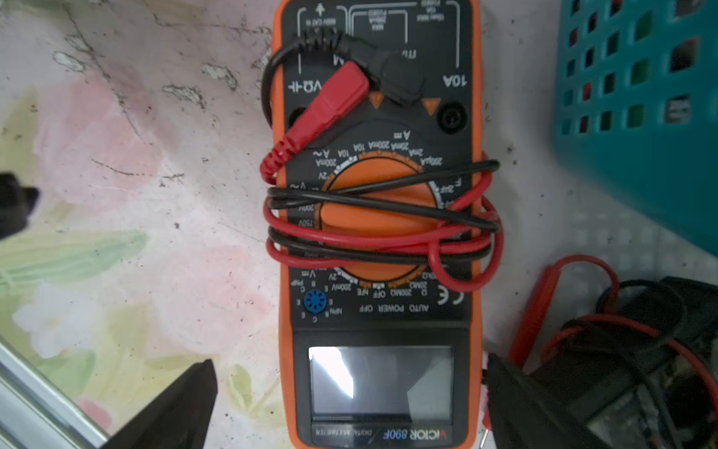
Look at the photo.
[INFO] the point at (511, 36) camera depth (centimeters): 13.1
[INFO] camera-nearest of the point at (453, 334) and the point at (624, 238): point at (453, 334)
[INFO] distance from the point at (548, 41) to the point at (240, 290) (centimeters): 18.8
